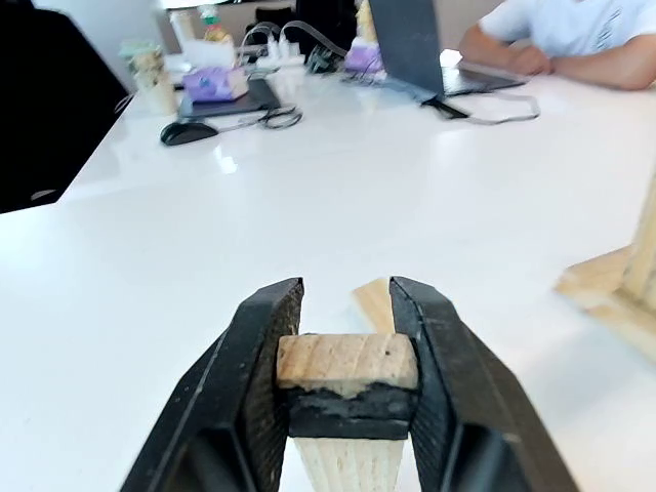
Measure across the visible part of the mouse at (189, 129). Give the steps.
Physical size: about 8.8 cm
Endpoints: (160, 137), (208, 125)
Apparent size = sqrt((208 - 160)^2 + (137 - 125)^2) = 49 px
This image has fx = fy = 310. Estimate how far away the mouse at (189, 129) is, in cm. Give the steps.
Depth = focal length * physical size / apparent size = 310 * 8.8 / 49 = 55.7 cm
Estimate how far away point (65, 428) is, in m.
0.197
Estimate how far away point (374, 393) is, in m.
0.066
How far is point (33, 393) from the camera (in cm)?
21.7
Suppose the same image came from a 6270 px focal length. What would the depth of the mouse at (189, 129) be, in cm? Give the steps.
Depth = focal length * physical size / apparent size = 6270 * 8.8 / 49 = 1126.0 cm
